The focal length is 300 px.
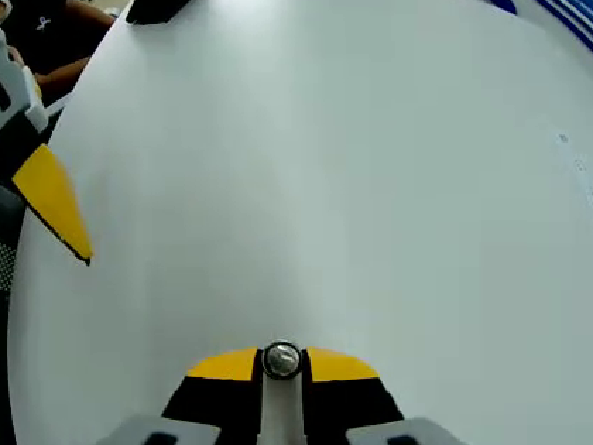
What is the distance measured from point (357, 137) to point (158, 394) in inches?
8.64

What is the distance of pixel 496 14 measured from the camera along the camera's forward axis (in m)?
0.451

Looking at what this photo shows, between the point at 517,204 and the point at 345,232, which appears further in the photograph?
the point at 517,204

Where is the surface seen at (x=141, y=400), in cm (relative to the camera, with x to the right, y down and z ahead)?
(-8.4, 10.1, 12.8)

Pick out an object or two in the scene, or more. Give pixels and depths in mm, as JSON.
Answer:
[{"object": "upright pin", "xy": [280, 360], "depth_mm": 105}]

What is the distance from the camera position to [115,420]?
11.9cm

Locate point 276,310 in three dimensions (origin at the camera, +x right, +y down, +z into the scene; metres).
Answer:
(-0.011, 0.048, 0.159)

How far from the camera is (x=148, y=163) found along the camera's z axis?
0.198 m

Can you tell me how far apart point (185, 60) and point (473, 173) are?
0.962ft

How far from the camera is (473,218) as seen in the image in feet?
0.637

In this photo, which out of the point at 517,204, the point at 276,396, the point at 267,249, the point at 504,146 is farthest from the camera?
the point at 504,146

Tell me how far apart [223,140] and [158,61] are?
151 millimetres

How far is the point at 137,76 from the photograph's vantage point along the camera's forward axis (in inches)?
9.68

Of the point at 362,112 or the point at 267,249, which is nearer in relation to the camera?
the point at 267,249

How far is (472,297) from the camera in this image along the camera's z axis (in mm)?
168

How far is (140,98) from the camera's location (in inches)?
9.09

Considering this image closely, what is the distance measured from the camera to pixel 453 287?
170 millimetres
